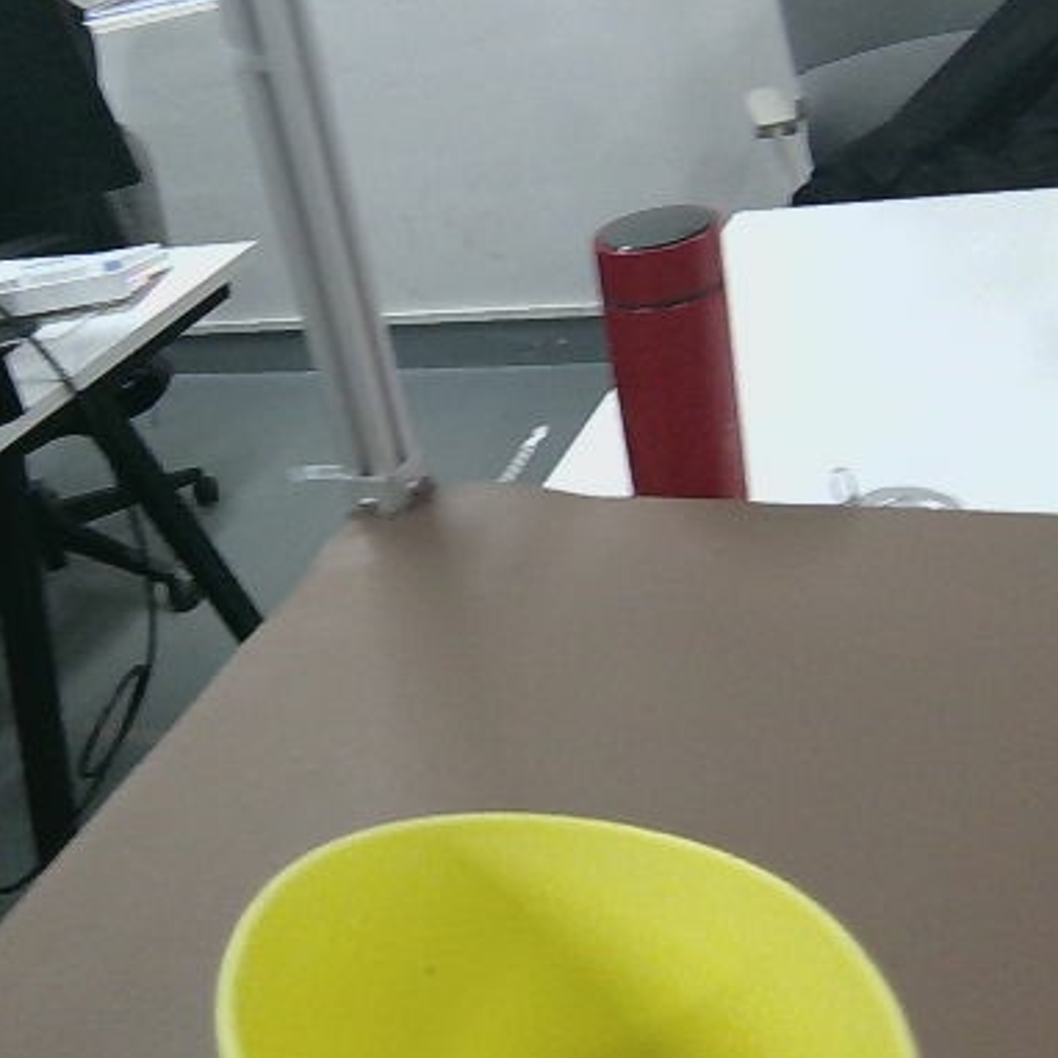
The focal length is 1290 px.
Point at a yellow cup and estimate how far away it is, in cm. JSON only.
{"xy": [455, 965], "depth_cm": 20.1}
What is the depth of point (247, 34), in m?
0.593
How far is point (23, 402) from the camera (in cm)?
118.1
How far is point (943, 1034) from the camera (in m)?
0.354
